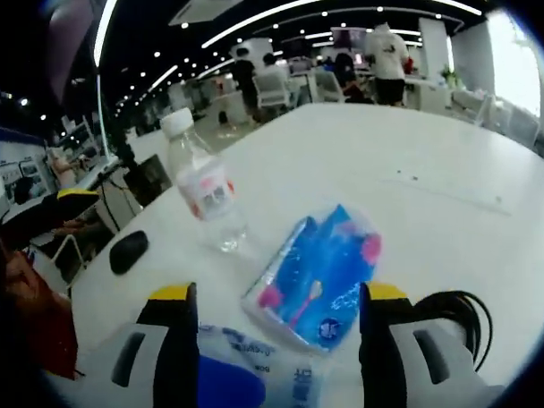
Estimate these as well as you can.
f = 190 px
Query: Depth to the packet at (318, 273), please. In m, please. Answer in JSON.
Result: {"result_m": 0.151}
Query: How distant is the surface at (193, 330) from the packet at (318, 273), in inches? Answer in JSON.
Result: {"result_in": 4.4}
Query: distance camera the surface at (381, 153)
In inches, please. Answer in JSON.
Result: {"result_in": 13.3}
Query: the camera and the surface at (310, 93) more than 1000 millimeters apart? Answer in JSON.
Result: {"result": true}
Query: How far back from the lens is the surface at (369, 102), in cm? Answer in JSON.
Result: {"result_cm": 179.5}
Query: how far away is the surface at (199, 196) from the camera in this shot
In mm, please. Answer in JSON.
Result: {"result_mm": 175}
